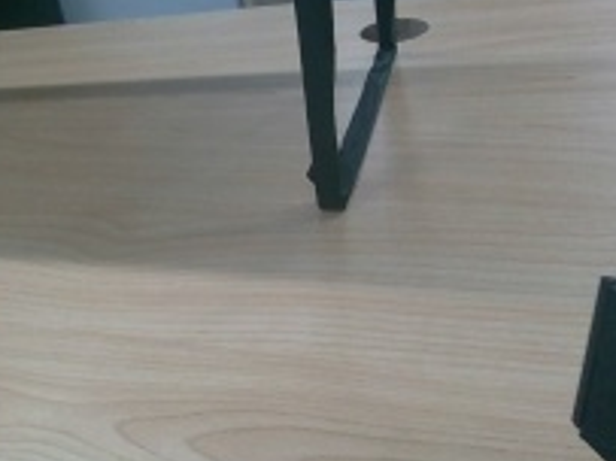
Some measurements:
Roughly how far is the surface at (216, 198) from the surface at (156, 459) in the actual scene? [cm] 13.0 cm
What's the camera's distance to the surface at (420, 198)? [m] 0.257 m
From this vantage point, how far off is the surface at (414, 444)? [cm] 16.5 cm
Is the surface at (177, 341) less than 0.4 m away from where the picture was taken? yes
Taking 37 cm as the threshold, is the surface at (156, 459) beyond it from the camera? no
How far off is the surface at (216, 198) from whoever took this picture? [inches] 10.7 in
